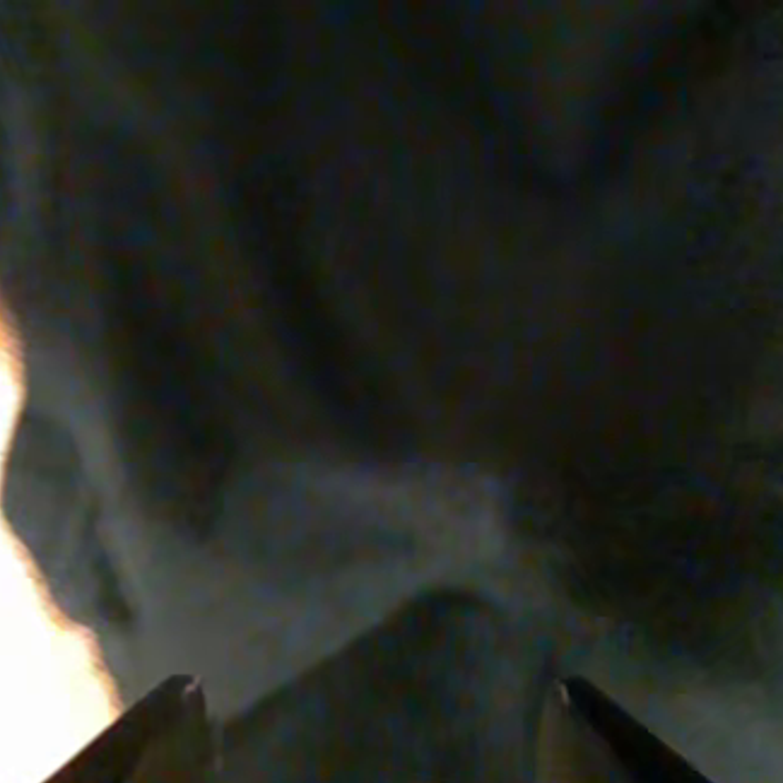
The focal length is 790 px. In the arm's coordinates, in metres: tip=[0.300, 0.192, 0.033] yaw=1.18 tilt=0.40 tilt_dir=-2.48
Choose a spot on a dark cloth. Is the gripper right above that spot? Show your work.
Dark cloth: pixel (552, 304)
Where the gripper would land: (461, 576)
Gap right in the picture: about 0.014 m
Gap up in the picture: about 0.047 m
Picture right, in the arm's axes = (cos(yaw), sin(yaw)) = (cos(1.18), sin(1.18)) = (0.381, 0.925)
Picture up, in the arm's axes = (-sin(yaw), cos(yaw)) = (-0.925, 0.381)
Move = gap right * picture right + gap up * picture up = 0.014 * (0.381, 0.925) + 0.047 * (-0.925, 0.381) = (-0.038, 0.031) m
Goal = tip + move = (0.300, 0.192) + (-0.038, 0.031) = (0.262, 0.223) m
Distance to move = sqrt((-0.038)^2 + 0.031^2) = 0.049 m
Lined up (within 0.02 m)? 0.049 >= 0.02, so no
